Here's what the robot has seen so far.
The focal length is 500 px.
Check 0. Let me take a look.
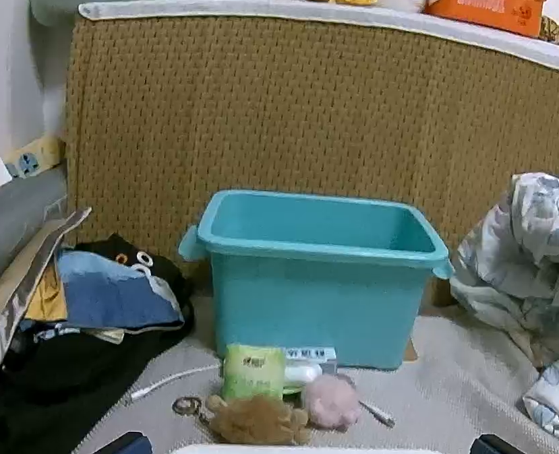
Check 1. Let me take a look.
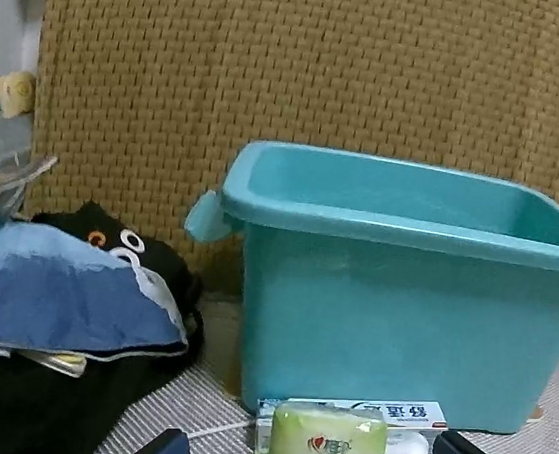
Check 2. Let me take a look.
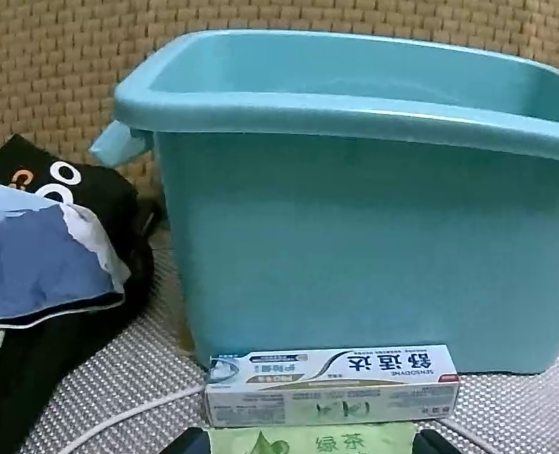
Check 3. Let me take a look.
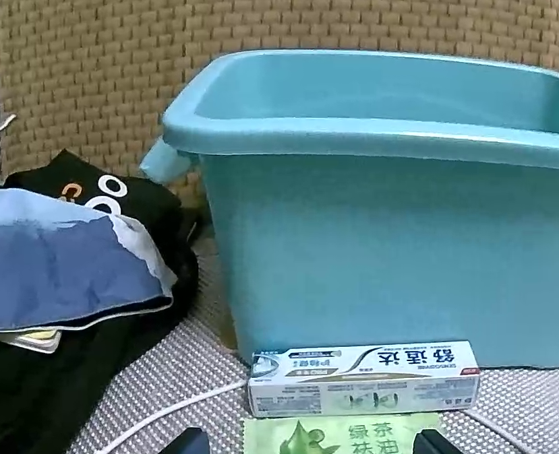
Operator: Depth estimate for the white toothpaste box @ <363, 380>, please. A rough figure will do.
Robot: ~10 inches
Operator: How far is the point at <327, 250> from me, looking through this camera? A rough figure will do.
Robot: ~9 inches
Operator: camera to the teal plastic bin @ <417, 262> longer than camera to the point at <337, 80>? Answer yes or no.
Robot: no
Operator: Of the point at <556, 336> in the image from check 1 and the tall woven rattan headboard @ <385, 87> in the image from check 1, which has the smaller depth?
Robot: the point at <556, 336> in the image from check 1
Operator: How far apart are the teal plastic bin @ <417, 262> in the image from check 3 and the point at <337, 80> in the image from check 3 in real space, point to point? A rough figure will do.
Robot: ~7 inches
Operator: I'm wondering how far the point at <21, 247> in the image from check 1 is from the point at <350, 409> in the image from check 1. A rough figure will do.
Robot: ~10 inches
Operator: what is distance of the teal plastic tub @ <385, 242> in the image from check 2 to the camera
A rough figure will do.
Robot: ~8 inches
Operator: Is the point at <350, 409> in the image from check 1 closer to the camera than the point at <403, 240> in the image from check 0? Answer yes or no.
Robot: yes
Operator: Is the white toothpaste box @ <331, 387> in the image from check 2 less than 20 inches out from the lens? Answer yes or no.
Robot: yes
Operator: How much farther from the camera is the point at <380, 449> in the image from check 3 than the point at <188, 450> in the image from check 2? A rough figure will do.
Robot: 5 inches
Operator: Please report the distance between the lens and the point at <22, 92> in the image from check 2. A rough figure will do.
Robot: ~16 inches
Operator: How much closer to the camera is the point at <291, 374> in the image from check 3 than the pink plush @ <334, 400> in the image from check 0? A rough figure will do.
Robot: 8 inches
